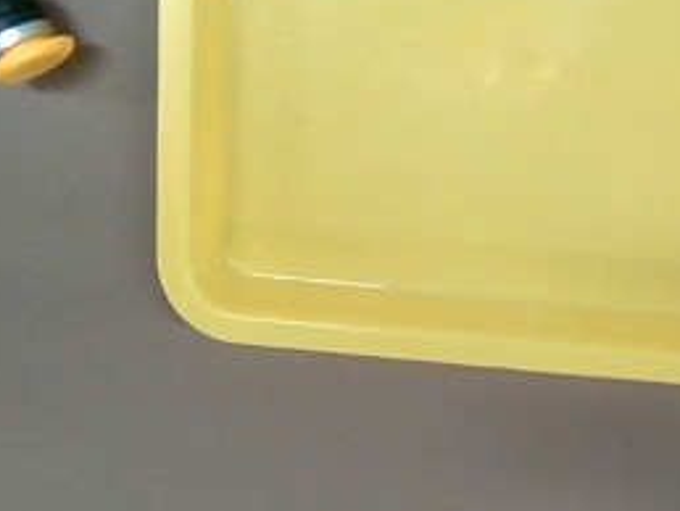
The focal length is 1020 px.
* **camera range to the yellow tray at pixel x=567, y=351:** 458 mm
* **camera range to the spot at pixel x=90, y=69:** 489 mm
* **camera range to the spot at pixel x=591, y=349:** 455 mm
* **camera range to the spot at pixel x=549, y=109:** 454 mm
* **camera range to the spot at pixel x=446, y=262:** 479 mm
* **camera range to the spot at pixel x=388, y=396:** 499 mm
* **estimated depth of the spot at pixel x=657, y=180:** 453 mm
